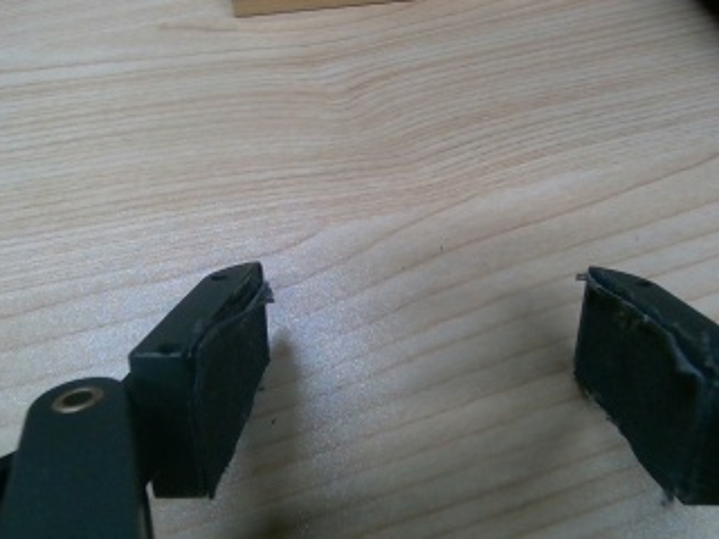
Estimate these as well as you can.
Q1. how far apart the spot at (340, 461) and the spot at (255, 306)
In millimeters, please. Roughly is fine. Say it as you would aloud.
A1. thirty-seven millimetres

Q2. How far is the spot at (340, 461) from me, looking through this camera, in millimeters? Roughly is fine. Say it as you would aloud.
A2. ninety-seven millimetres

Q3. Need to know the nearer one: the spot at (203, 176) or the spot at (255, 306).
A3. the spot at (255, 306)

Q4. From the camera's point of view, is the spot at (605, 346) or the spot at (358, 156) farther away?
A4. the spot at (358, 156)

